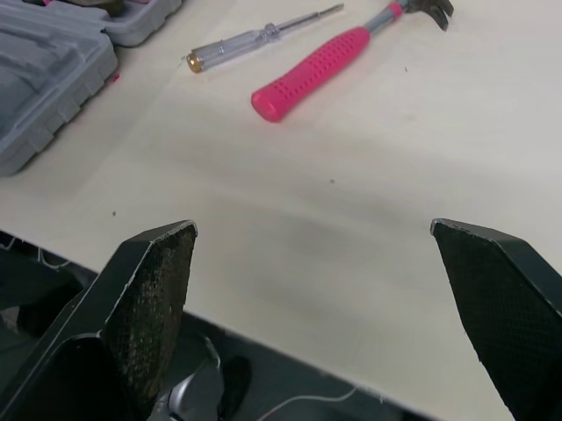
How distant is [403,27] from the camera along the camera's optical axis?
24.3 cm

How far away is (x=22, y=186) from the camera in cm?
19.5

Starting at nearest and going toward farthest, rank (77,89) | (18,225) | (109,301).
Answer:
(109,301) → (18,225) → (77,89)

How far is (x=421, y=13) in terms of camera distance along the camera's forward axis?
9.83 inches

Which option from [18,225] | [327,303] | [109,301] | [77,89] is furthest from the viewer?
[77,89]

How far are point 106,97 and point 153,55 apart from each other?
4.7 cm

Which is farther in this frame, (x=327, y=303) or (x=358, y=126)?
(x=358, y=126)

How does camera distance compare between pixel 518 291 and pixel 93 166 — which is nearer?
pixel 518 291

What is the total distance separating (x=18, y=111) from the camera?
0.688 feet

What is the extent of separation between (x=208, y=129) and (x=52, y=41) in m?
0.137

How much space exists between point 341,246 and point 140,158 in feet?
0.417

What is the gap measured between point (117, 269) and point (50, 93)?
0.197 meters

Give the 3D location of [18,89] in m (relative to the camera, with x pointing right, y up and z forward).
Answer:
(-0.168, 0.077, 0.217)

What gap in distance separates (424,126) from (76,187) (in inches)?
8.01

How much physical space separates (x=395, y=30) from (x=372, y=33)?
0.018 metres

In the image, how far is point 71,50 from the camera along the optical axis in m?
0.234

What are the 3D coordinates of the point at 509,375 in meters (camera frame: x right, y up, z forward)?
(0.044, -0.032, 0.066)

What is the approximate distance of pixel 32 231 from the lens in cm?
18.2

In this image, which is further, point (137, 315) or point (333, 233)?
point (333, 233)

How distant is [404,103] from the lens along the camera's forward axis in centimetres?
21.0

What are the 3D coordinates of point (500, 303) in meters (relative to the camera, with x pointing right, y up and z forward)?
(0.045, -0.019, 0.069)

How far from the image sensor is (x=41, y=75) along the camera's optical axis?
22.4cm

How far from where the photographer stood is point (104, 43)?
0.750 ft
